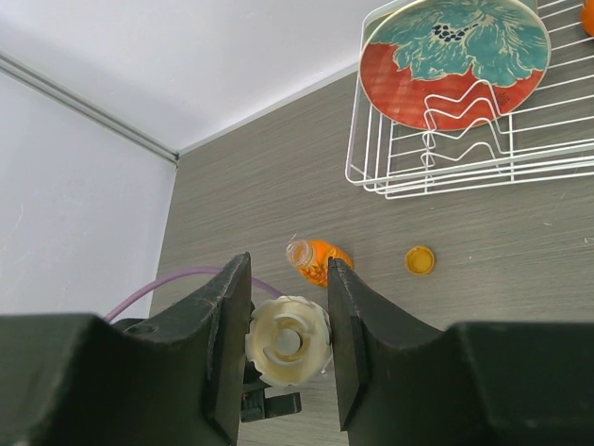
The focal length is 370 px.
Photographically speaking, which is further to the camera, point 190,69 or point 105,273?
point 105,273

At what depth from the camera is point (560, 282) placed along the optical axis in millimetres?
411

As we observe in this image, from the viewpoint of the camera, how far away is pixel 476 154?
1.695 feet

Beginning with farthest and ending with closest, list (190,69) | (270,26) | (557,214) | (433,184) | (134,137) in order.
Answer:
(134,137), (190,69), (270,26), (433,184), (557,214)

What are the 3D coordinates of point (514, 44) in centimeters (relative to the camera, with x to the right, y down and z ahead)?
(24.7, -20.2, 41.3)

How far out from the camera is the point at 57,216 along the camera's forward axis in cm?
82.1

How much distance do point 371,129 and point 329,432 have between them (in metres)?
0.487

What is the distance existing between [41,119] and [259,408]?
80.3 cm

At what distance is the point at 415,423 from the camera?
52 millimetres

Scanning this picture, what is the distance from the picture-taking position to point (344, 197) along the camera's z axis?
63.9 cm

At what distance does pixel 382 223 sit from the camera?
57.7 cm

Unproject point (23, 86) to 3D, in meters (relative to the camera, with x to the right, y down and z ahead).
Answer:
(-0.612, -0.305, 0.816)

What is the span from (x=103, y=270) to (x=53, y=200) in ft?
0.633

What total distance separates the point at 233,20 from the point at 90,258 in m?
0.616

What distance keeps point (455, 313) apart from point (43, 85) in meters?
0.967

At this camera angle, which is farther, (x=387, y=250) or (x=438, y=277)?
(x=387, y=250)

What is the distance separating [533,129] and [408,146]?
0.170m

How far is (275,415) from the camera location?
45.5cm

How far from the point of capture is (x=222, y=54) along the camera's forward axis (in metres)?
0.756

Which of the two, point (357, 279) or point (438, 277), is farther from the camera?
point (438, 277)

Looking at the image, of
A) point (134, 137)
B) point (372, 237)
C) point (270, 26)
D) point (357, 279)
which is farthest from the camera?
point (134, 137)

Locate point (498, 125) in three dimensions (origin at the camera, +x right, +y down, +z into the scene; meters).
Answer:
(0.275, -0.133, 0.500)

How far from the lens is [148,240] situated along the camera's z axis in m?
0.993
